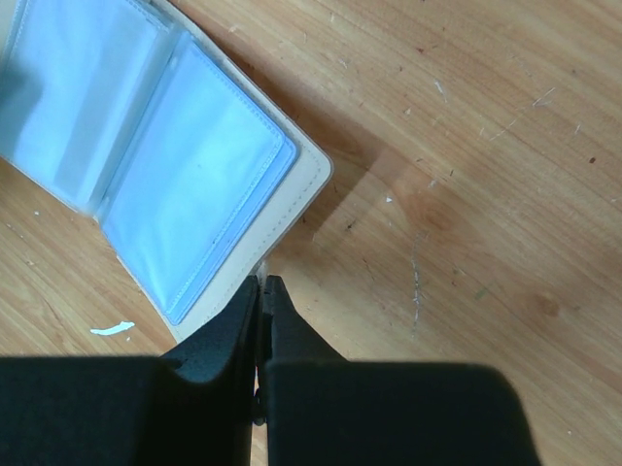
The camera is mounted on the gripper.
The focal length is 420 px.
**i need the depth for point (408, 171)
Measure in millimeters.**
147 mm

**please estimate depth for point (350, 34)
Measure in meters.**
0.139 m

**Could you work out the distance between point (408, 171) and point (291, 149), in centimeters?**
4.1 cm

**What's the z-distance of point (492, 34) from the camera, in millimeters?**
128 mm

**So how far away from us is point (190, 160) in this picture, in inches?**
6.3 in

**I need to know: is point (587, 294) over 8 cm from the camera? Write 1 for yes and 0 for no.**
1

